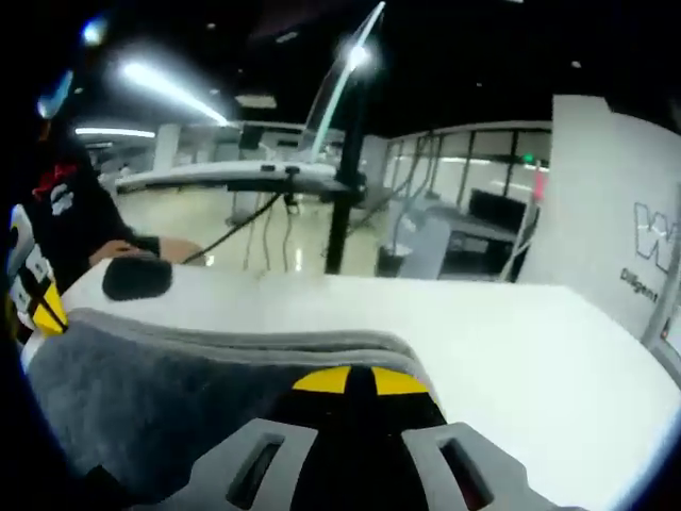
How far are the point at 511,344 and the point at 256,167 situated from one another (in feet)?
1.089

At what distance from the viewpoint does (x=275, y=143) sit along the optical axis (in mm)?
3458

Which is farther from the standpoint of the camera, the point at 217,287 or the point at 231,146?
the point at 231,146

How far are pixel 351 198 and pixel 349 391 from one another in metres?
0.371

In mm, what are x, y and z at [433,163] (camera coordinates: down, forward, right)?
(-2019, 3992, 1558)

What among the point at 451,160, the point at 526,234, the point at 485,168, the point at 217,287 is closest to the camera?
the point at 217,287

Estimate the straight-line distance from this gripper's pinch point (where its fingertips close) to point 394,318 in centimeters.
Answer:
10.0

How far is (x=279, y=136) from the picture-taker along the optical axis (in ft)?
11.345

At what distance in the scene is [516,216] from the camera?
6.675 feet

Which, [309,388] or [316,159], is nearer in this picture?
[309,388]

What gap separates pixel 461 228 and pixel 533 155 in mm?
2059

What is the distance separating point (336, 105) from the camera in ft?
0.611

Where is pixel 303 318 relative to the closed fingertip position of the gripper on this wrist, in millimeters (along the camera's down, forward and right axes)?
(-6, 69, -58)

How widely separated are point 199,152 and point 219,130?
58.0 cm

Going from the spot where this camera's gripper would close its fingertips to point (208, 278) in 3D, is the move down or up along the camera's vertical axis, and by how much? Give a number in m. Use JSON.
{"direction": "up", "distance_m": 0.040}

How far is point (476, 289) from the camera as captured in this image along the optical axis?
34.3 cm

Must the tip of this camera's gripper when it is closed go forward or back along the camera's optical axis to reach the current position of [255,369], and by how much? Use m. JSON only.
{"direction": "back", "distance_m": 0.021}

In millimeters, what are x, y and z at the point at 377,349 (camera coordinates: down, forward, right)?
(51, 129, 13)

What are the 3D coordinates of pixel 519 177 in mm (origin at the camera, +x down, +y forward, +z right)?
(-1263, 2443, 2373)

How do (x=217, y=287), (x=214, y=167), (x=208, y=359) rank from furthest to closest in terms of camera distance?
1. (x=217, y=287)
2. (x=214, y=167)
3. (x=208, y=359)

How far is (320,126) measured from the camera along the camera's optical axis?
0.190m

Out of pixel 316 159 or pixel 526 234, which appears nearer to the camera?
pixel 316 159

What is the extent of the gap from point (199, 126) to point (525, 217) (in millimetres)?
5347

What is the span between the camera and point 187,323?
0.147 meters

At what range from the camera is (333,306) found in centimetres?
22.6

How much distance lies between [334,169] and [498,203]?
297.0cm

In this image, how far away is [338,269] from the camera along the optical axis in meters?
0.465
